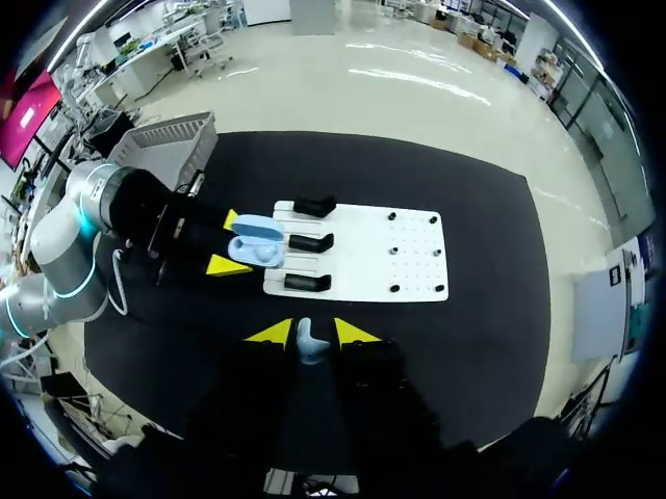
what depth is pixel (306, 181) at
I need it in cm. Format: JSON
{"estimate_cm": 38.7}
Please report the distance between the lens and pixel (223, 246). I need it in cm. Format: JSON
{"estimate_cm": 19.5}
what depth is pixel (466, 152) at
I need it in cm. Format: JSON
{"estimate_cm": 133.9}
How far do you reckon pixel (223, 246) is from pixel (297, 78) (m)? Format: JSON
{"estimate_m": 2.300}
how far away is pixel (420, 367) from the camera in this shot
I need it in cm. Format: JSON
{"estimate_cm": 27.6}
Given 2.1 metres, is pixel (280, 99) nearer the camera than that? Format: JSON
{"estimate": true}
